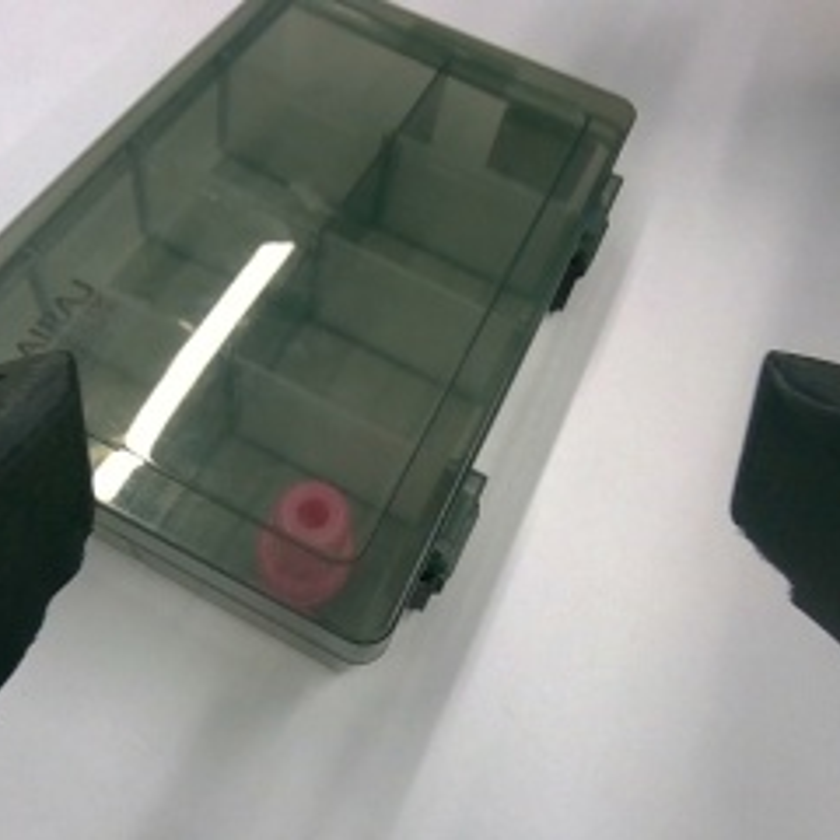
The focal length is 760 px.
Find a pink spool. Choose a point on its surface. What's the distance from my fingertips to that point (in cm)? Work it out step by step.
Where the fingertips would meet: at (429, 463), depth: about 11.2 cm
Pink spool: at (306, 544), depth: about 16.6 cm
Forward = object depth - fingertip depth = 16.6 - 11.2 = 5.4 cm
Right of the fingertips: about -2.2 cm
Down from the fingertips: about 2.1 cm
Total distance = sqrt(forward^2 + right^2 + down^2) = sqrt(5.4^2 + (-2.2)^2 + 2.1^2) = 6.2 cm
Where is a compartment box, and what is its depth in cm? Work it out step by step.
Pixel: (292, 260)
Edges: (76, 162), (503, 395)
Size in pixels = sqrt((503 - 76)^2 + (395 - 162)^2) = 486 px
Actual size: about 13.3 cm
Distance from the camera = focal length * actual size / size in pixels = 760 * 13.3 / 486 = 20.8 cm
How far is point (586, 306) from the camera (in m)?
0.268
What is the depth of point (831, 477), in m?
0.079
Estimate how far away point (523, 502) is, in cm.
22.7
